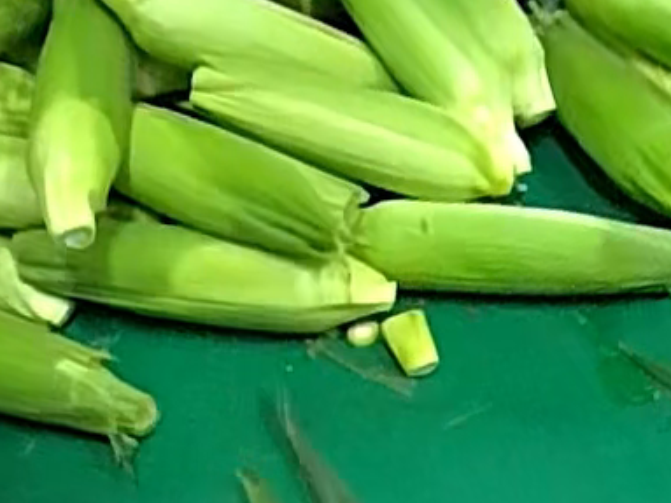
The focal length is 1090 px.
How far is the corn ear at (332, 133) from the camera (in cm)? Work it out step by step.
Edges: (191, 77), (513, 186)
Real size: about 20.6 cm
Size in pixels = sqrt((513 - 191)^2 + (186 - 77)^2) = 340 px
Distance from the camera = focal length * real size / size in pixels = 1090 * 20.6 / 340 = 66.0 cm
